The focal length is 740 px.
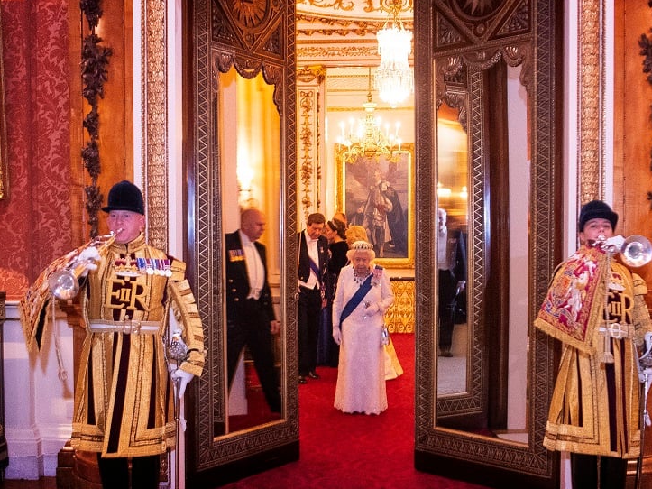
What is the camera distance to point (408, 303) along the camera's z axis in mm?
12091

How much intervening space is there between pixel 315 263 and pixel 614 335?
5275 millimetres

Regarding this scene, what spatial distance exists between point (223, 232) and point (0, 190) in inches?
61.1

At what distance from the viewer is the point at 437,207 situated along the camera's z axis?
5.09m

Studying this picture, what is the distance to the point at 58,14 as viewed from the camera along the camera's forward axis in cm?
511

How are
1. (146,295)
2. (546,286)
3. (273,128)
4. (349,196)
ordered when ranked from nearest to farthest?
(146,295) < (546,286) < (273,128) < (349,196)

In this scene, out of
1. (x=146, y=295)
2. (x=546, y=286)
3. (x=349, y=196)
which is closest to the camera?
(x=146, y=295)

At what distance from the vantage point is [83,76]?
4.56 m

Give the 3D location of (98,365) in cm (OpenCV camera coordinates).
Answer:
(-115, 61, 378)

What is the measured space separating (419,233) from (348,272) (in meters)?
1.90

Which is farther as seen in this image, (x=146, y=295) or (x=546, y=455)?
(x=546, y=455)

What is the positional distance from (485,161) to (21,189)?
3.19 meters

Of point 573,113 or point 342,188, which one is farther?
point 342,188

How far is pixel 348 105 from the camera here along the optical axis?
1254cm

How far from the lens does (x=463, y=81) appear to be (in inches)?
200

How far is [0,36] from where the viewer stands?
5.10m

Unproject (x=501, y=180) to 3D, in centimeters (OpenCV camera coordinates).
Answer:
(119, -43, 495)

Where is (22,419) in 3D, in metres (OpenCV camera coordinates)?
(-2.07, 1.20, 5.14)

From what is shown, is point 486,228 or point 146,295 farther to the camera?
point 486,228

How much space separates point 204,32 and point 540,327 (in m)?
2.81

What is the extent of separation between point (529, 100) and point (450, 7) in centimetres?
94

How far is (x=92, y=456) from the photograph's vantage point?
4.55 meters

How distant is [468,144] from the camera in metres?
5.06
